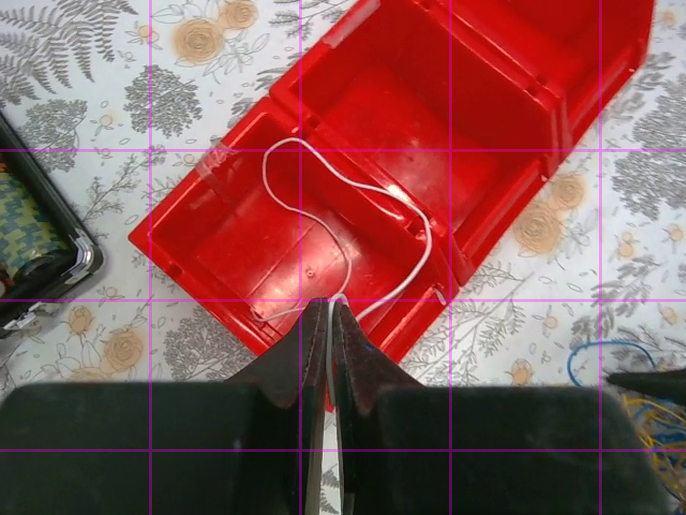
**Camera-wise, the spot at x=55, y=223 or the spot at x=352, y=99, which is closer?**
spot at x=55, y=223

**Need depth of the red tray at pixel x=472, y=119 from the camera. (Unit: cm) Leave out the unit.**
32.2

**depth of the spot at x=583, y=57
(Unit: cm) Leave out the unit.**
34.7

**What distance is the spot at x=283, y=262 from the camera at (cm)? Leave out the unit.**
31.9

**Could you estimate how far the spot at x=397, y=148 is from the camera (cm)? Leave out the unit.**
33.6

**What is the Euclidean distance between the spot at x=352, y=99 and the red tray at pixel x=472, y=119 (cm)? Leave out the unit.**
9.5

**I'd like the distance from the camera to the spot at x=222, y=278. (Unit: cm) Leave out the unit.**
31.4

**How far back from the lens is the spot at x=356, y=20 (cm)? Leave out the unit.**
26.3

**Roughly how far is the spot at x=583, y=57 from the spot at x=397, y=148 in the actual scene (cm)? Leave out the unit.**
17.7

